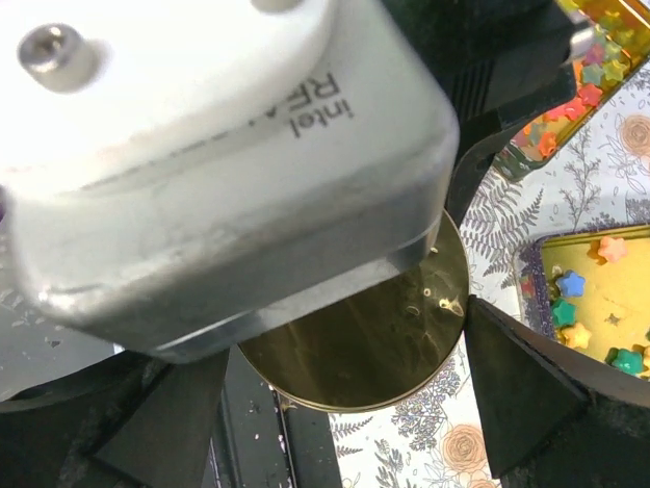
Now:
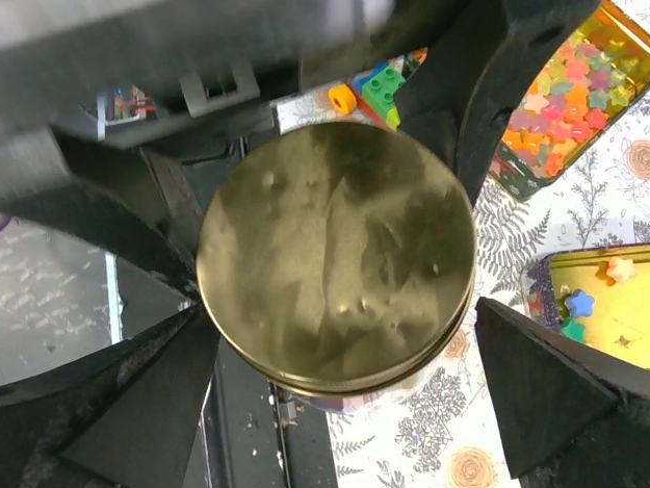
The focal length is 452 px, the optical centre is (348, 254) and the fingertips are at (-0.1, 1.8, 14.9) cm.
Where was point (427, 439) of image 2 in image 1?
[423, 419]
